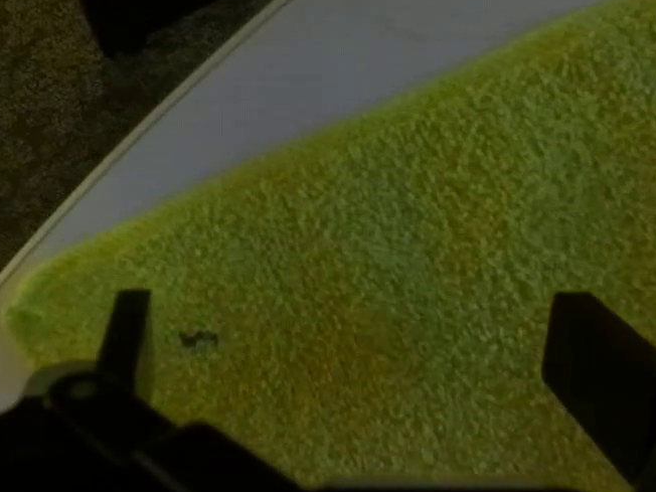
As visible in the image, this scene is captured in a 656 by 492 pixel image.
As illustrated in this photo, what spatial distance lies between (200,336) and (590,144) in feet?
0.346

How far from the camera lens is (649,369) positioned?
13.6 cm

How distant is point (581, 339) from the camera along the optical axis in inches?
6.10

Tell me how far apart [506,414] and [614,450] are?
0.052m

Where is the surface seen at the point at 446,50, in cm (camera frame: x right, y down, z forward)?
(2.8, -4.7, 18.0)

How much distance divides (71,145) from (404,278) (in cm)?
84.4

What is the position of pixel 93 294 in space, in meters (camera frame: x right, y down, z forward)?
(-0.062, 0.013, 0.190)

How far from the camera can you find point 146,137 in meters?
0.184

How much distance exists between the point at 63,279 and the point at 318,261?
6.8 cm

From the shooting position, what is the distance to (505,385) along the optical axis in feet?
0.637

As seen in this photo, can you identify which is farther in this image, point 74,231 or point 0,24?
point 0,24

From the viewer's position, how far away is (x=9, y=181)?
0.948 m

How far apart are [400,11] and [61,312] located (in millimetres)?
116

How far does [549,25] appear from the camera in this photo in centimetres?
17.9

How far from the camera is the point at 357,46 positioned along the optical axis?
0.180m

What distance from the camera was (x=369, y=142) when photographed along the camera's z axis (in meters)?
0.184

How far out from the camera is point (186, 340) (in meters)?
0.192

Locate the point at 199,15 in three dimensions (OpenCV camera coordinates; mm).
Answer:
(-160, -290, 903)

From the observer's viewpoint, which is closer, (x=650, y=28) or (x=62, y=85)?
(x=650, y=28)

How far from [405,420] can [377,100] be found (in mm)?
81

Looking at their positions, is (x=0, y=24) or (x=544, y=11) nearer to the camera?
(x=544, y=11)
